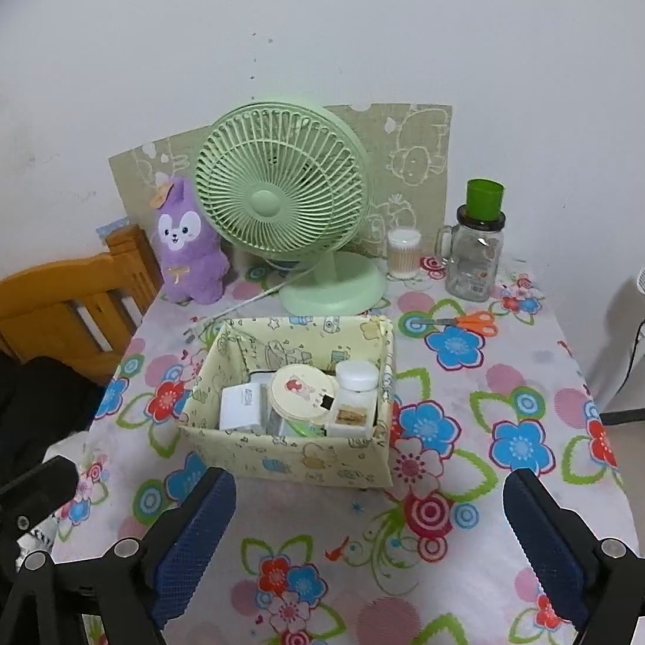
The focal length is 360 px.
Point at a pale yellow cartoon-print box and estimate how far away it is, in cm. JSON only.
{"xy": [249, 346], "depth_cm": 42.2}
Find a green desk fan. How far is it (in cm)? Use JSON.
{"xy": [281, 173], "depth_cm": 32.2}
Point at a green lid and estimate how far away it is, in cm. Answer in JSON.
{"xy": [484, 194], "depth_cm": 42.3}
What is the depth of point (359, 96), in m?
0.428
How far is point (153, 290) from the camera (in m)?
0.622
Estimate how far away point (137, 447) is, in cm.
40.0
